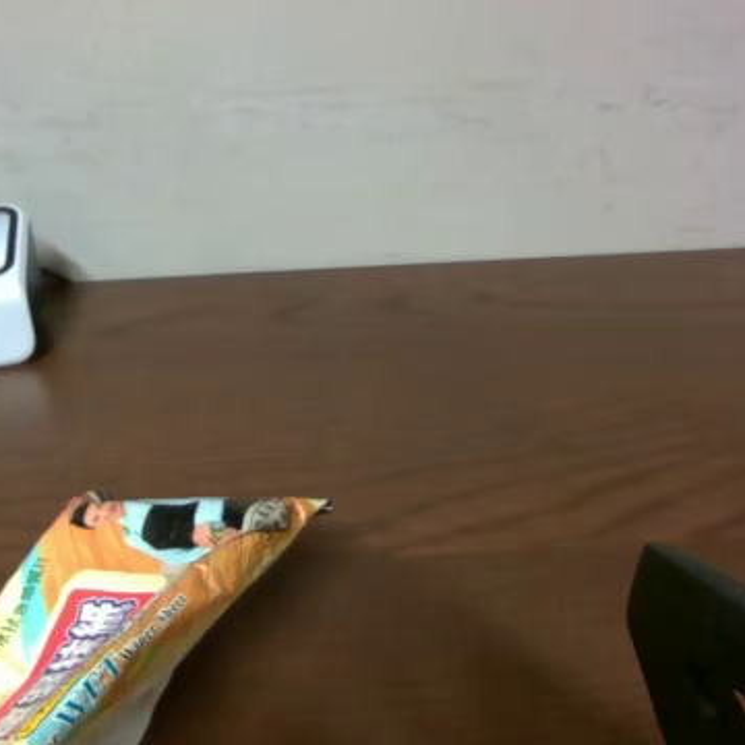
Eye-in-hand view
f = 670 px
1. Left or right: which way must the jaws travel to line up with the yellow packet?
left
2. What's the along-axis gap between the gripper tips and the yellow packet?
0.128 metres
